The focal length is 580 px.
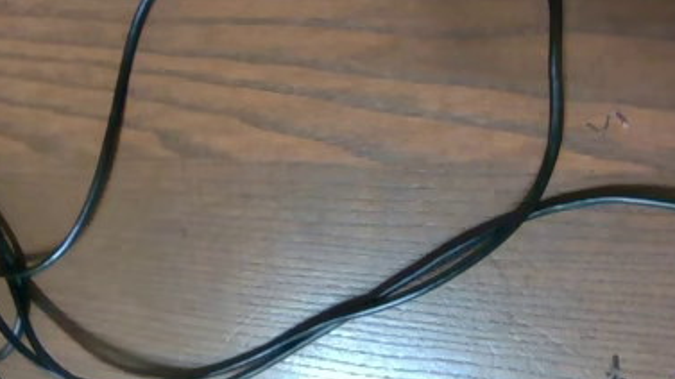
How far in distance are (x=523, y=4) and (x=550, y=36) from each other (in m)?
0.016

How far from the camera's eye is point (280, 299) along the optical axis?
265 millimetres

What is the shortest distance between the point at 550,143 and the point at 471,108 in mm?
33

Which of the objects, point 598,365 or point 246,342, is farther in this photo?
point 246,342

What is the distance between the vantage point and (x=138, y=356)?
0.286 m

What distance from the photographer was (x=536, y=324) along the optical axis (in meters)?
0.237

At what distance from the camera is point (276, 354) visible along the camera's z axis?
26.6 centimetres

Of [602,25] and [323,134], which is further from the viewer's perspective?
[323,134]

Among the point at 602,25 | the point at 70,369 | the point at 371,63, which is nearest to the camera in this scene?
the point at 602,25

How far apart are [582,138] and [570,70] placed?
2.6cm

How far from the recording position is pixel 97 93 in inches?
11.27

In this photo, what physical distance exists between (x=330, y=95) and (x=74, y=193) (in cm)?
14.5

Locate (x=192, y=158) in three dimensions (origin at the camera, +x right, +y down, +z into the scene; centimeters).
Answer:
(-6.9, -1.5, 27.4)

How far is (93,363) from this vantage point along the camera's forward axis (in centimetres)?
29.4

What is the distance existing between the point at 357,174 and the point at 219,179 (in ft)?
0.216

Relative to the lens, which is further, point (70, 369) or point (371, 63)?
point (70, 369)

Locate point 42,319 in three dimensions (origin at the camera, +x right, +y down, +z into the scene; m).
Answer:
(-0.163, 0.071, 0.302)

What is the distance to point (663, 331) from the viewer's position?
0.738ft

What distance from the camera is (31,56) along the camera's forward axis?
0.973 ft

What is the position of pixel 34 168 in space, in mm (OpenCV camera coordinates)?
(-162, -11, 299)

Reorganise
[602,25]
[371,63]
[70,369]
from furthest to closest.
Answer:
[70,369] → [371,63] → [602,25]

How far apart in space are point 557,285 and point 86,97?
236 millimetres

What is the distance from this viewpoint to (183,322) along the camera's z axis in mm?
279
